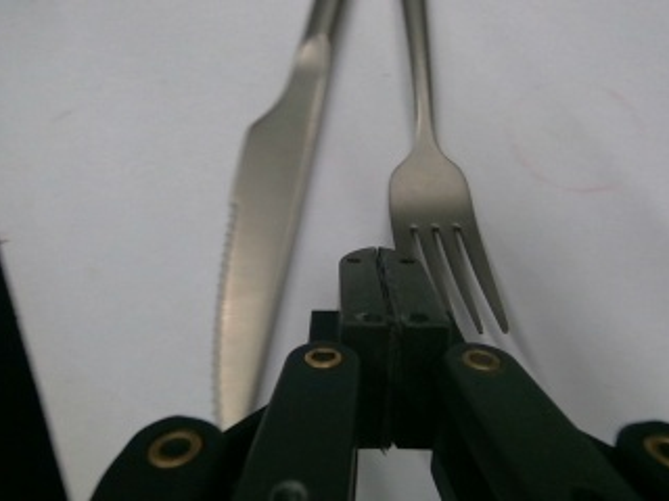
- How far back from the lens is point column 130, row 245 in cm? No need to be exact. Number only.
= 13
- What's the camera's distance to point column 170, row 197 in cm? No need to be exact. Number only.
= 14
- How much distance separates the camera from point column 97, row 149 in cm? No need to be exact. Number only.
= 14
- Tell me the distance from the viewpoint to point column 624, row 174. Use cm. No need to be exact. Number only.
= 13
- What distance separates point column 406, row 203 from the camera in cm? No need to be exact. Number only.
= 13
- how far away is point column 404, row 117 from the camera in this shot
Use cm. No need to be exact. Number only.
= 14
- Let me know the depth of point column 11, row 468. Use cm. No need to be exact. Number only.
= 12
